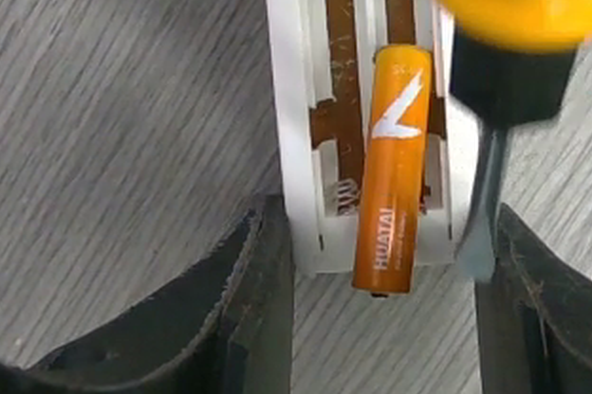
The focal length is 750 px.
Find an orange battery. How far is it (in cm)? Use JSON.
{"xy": [391, 188], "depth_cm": 12.6}
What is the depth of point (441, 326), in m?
0.162
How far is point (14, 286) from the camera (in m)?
0.148
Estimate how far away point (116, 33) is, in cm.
14.3
